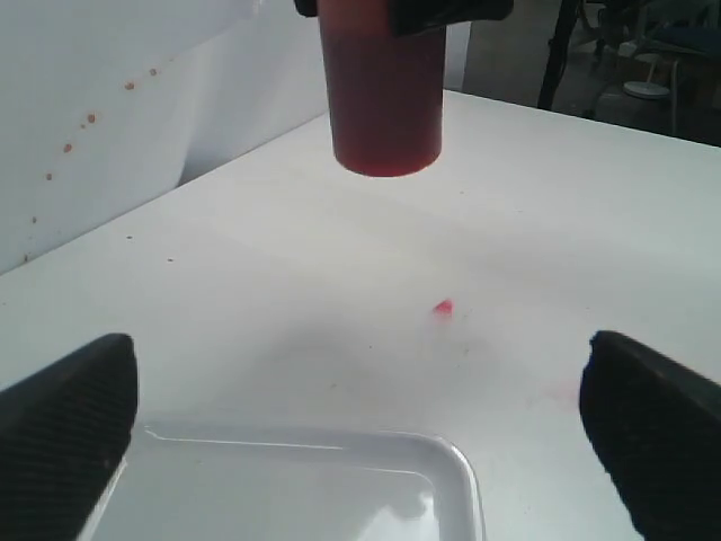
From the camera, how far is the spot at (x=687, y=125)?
About 2.815 m
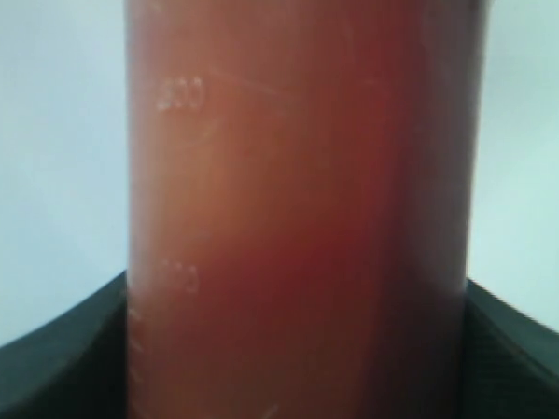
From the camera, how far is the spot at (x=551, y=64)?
About 0.412 m
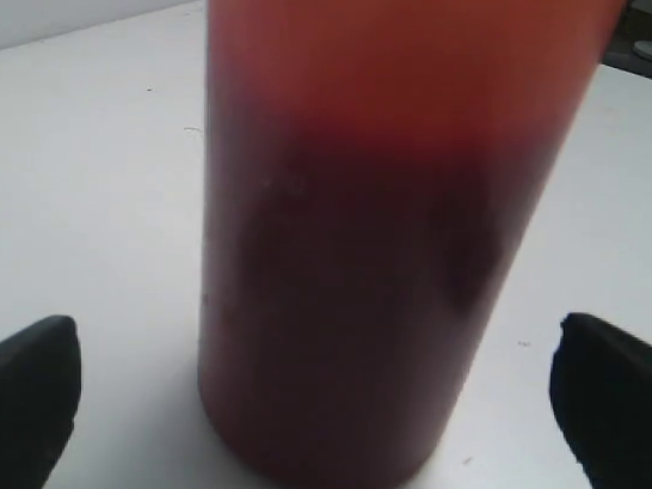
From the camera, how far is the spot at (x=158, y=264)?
About 0.194 m
